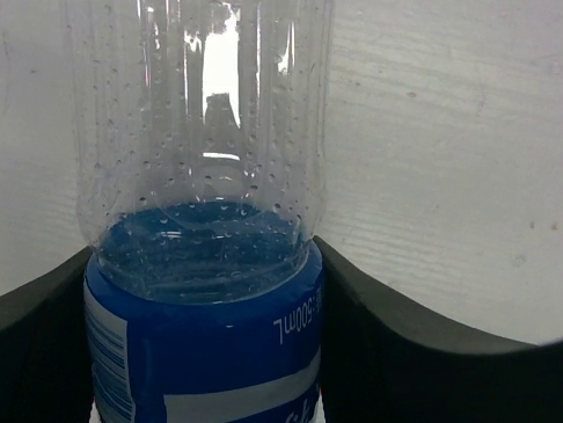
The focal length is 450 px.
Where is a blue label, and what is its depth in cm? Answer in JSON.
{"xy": [203, 385], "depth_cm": 9.1}
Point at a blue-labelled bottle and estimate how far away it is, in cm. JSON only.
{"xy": [197, 14], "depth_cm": 14.2}
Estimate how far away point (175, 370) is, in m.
0.09
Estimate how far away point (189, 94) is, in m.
0.15
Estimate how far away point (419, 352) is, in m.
0.06
